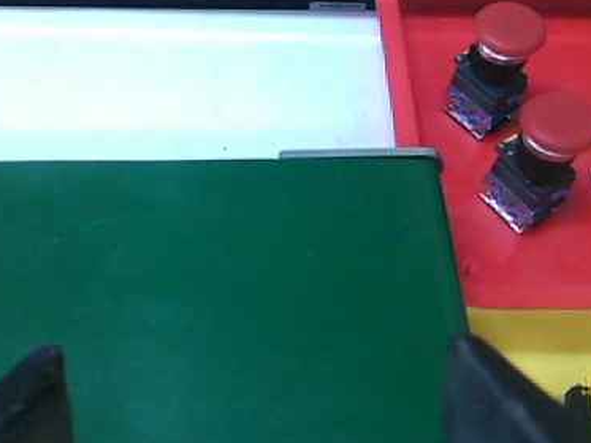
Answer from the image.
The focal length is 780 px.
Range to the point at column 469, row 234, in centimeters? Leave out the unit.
43.3

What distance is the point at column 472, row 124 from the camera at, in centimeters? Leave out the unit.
46.5

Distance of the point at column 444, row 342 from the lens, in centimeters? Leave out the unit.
32.9

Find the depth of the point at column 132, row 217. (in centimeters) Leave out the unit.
34.8

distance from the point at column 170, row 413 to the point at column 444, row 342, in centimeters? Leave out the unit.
11.5

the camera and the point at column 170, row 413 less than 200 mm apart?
no

